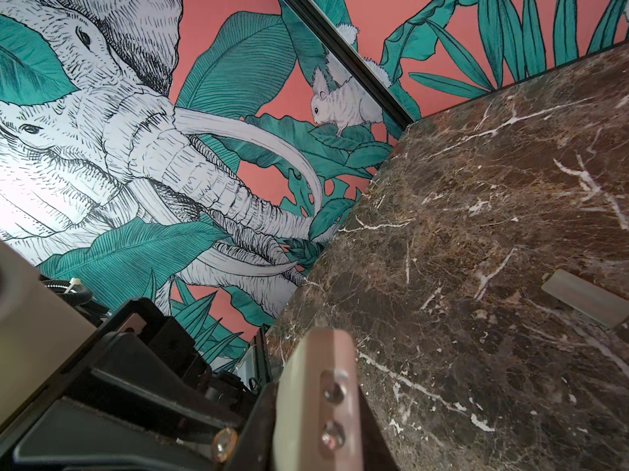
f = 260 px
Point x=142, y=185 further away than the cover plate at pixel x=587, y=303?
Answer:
yes
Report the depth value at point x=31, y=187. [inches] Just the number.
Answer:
23.9
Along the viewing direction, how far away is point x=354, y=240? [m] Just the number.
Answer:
0.642
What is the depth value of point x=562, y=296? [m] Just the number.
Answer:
0.241
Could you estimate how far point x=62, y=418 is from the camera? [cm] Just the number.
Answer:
9.7
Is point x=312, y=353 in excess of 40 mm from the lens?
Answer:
yes
